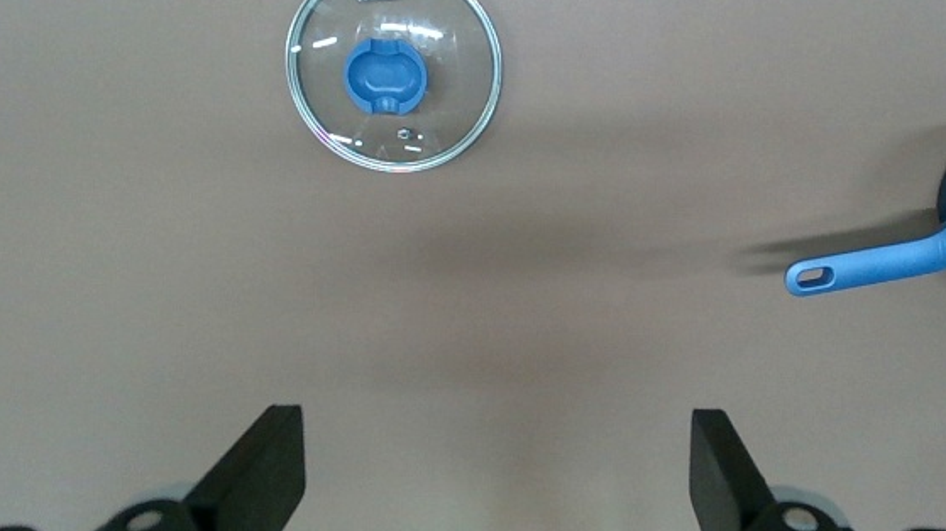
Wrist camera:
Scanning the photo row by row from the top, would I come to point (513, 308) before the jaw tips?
Yes.

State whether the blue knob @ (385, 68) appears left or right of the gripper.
Left.

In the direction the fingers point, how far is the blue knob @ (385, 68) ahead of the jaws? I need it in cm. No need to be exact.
Approx. 33 centimetres.

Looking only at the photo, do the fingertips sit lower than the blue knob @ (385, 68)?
Yes.

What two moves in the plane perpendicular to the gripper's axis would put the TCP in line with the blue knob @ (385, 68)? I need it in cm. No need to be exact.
Left by 10 centimetres, up by 11 centimetres.

